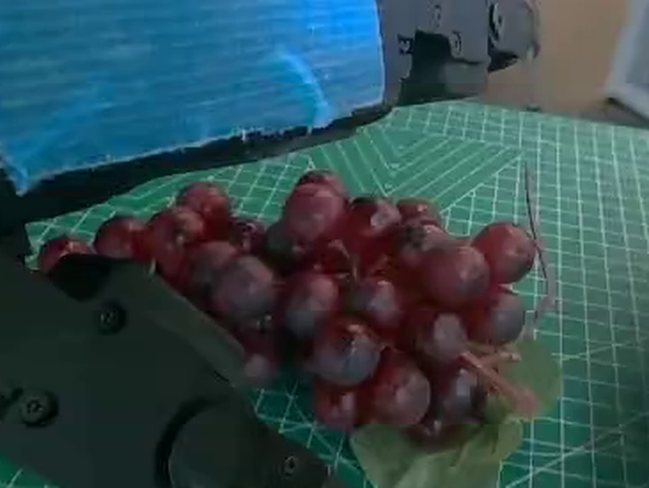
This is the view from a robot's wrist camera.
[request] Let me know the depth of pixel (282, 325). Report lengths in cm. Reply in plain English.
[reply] 20.1 centimeters.
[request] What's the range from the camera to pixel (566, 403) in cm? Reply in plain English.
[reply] Somewhere near 22.3 centimeters.
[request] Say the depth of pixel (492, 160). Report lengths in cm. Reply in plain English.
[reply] Maybe 34.3 centimeters.
